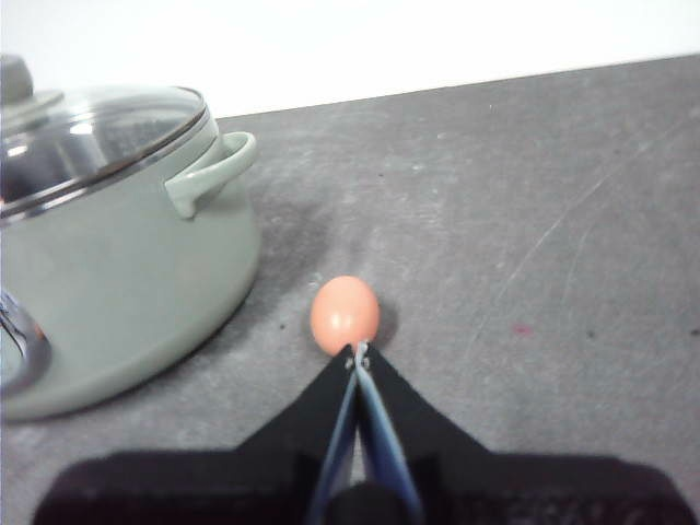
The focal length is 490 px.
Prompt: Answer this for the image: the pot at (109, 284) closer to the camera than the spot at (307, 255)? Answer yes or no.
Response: yes

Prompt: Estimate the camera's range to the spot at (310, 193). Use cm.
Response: approx. 52.4 cm

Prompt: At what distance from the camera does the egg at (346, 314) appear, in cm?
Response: approx. 29.0 cm

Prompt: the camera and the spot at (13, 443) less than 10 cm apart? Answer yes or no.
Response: no

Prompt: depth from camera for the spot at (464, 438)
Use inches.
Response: approx. 3.4 in

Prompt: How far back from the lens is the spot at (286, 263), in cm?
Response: approx. 41.6 cm

